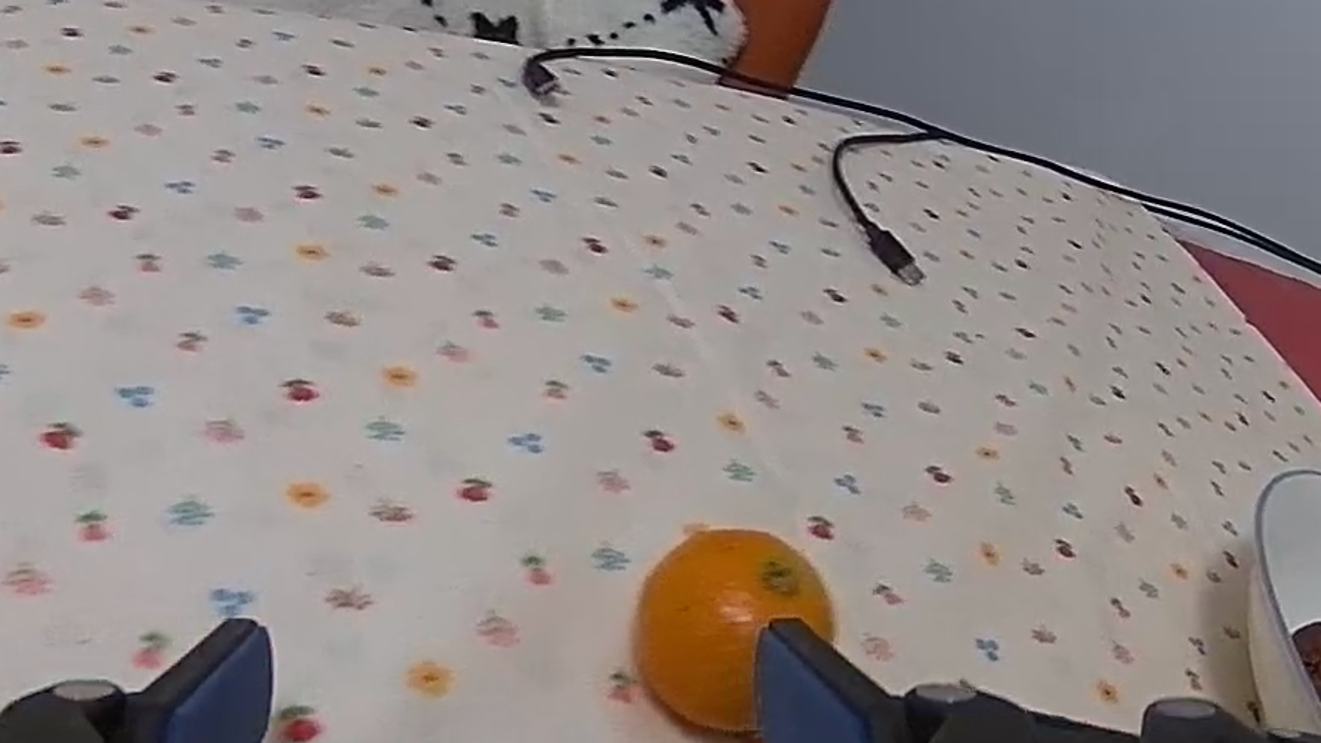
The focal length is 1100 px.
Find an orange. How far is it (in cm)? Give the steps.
Location: (715, 589)
Endpoints: (660, 700), (791, 546)
Span in the image = sqrt((791 - 660)^2 + (700 - 546)^2) = 202 px
Real span: about 3.8 cm
Depth = focal length * real span / span in the image = 1100 * 3.8 / 202 = 20.7 cm
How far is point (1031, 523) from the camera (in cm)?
29.4
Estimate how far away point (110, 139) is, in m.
0.30
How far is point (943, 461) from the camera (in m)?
0.30
